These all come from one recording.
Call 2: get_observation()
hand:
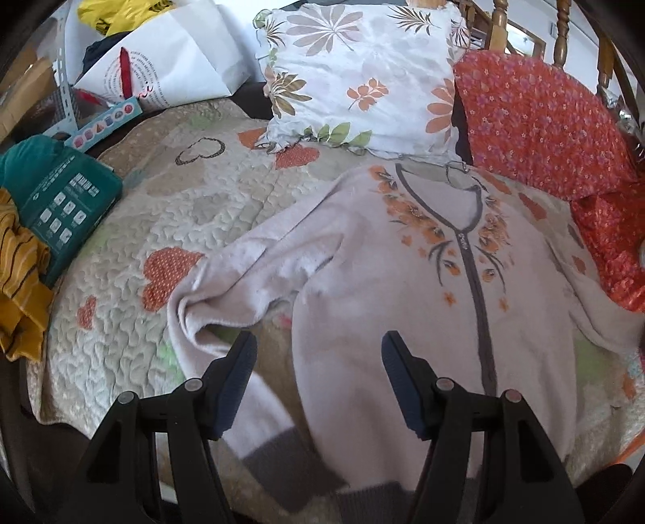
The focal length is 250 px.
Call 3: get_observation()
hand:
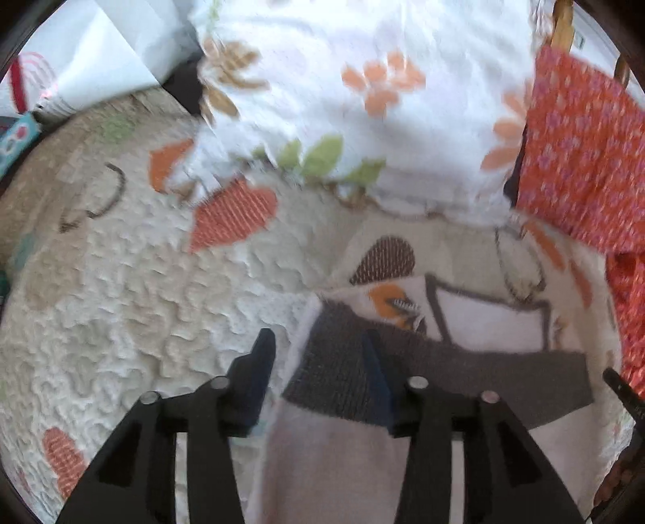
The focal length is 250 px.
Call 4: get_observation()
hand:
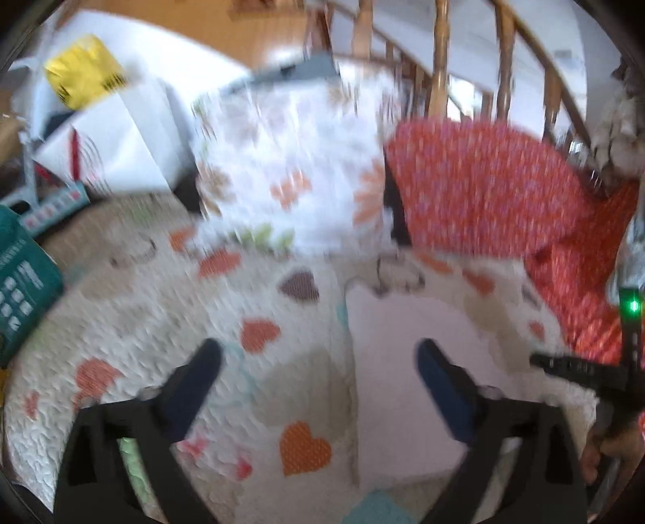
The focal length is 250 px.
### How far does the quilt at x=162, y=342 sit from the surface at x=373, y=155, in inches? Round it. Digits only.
19

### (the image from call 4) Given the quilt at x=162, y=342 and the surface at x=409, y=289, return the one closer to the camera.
quilt at x=162, y=342

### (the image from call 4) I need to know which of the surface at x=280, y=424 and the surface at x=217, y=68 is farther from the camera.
surface at x=217, y=68

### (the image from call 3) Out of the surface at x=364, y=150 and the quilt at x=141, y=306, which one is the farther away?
surface at x=364, y=150

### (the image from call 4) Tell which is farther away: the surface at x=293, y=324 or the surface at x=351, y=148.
surface at x=351, y=148

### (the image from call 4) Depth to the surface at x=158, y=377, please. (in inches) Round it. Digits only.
9

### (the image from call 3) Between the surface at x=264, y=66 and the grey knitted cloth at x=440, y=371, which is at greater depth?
surface at x=264, y=66

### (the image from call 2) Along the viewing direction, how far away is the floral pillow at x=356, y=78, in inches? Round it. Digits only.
15

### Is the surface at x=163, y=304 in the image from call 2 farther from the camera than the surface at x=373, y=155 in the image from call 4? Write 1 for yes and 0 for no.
0

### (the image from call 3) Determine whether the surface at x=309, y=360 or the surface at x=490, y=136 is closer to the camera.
surface at x=309, y=360

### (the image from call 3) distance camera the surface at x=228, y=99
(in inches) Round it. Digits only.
8

